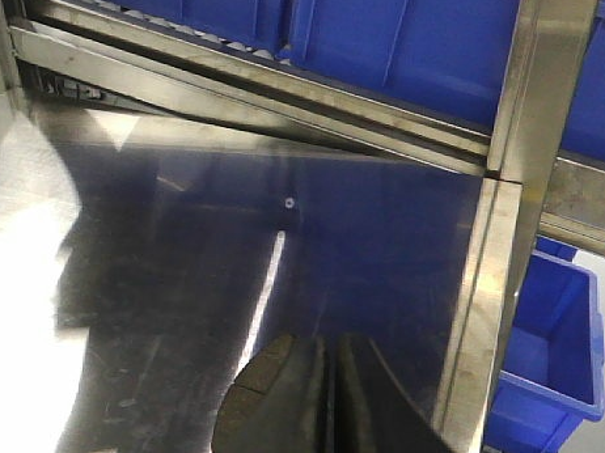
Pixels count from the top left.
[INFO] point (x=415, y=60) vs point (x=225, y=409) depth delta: 325 mm.
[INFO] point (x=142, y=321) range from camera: 474 mm.
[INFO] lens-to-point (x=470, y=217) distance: 600 mm.
